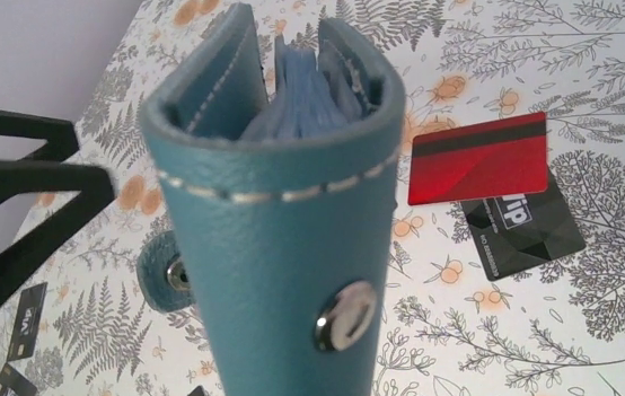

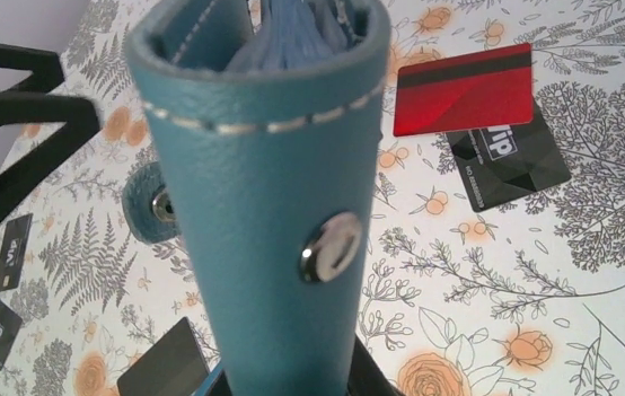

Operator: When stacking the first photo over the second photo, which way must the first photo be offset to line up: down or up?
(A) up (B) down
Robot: A
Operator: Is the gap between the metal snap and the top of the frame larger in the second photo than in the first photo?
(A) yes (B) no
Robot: B
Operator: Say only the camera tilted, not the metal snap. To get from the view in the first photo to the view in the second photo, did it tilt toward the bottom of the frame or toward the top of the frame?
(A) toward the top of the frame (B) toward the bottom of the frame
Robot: B
